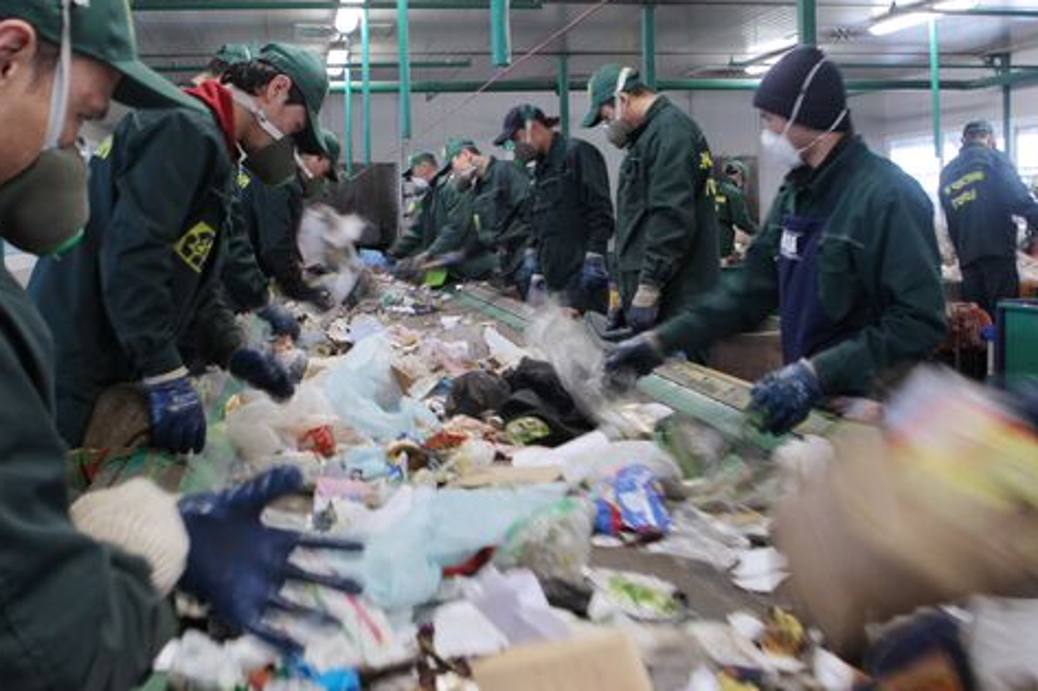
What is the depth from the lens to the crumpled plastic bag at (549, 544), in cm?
149.0
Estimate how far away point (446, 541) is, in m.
1.53
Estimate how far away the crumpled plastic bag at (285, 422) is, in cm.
233.4
